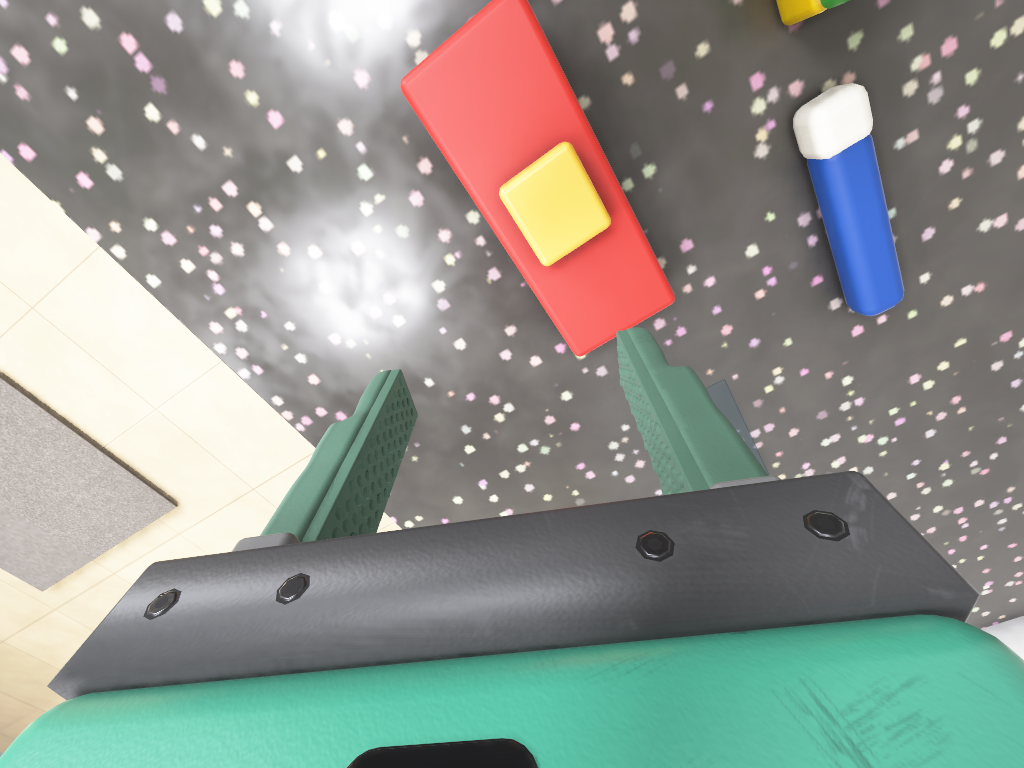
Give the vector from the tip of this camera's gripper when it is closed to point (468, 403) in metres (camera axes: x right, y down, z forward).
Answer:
(-0.036, 0.019, 0.217)

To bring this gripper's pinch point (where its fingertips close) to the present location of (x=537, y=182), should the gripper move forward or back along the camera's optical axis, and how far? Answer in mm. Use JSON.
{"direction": "forward", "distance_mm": 79}

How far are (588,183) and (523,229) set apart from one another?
4.1 cm

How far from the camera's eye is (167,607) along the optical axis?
6.4cm

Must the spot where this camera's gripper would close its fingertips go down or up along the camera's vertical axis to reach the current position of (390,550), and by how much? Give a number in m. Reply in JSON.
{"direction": "down", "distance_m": 0.028}

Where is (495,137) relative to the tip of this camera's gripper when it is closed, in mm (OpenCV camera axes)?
(-9, -129, 84)

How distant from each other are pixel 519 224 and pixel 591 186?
0.043 metres

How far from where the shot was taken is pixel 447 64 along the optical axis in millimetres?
222

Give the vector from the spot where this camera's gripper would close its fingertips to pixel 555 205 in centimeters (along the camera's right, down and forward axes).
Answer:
(2.4, -9.3, 8.4)

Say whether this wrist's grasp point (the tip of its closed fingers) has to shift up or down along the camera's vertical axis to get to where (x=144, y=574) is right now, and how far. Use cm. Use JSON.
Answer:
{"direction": "down", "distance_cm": 3.4}

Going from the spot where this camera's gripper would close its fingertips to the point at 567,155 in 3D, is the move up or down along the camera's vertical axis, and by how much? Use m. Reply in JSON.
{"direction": "up", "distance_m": 0.114}

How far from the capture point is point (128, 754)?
4.7 centimetres

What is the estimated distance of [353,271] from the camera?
0.316 m

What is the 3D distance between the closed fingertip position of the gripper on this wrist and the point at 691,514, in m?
0.098

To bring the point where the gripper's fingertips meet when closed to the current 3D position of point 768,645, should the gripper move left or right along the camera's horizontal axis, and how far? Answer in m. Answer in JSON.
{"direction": "right", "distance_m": 0.026}

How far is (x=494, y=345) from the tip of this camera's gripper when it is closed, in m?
0.194

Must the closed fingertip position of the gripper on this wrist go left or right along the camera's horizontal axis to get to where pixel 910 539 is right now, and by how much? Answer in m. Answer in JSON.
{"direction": "right", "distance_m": 0.046}

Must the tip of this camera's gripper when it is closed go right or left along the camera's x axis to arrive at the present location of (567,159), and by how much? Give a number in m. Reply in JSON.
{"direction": "right", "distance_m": 0.029}

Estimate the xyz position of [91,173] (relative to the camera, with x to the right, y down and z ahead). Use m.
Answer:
(-0.270, -0.135, 0.283)

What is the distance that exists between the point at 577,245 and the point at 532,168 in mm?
47
